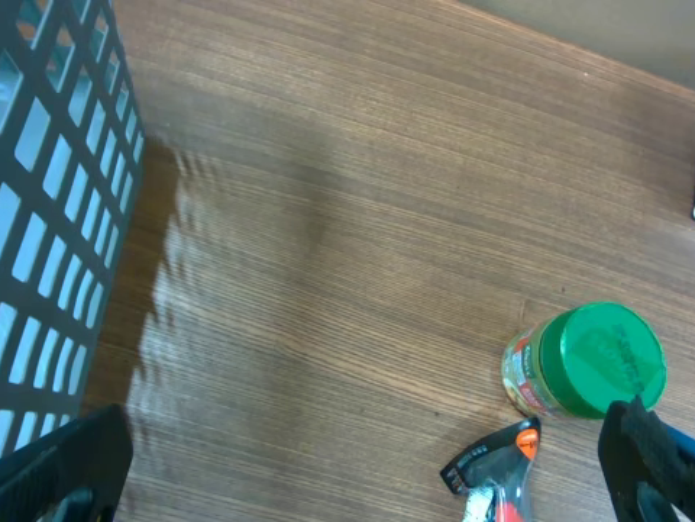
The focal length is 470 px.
* **the blue-grey basket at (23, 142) approach depth from the fingertips (cm):** 10.1
* **the blue-grey basket horizontal side vs hand:** left
* **the blue-grey basket vert. offset from the gripper's centerline, wrist cam (cm; positive means down):** -3.7
